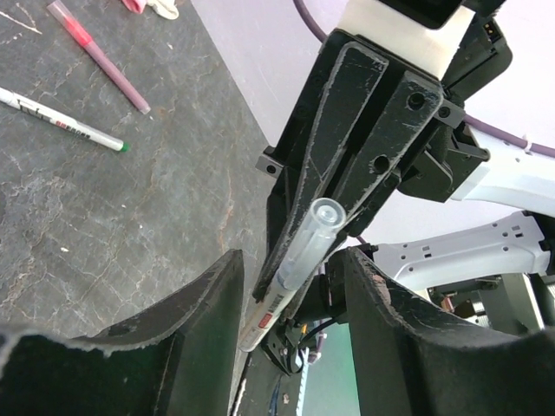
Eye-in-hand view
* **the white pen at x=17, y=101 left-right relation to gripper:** left
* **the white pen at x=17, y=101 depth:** 264 mm
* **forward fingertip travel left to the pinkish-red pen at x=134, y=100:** 249 mm
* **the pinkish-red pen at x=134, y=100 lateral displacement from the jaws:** left by 163 mm
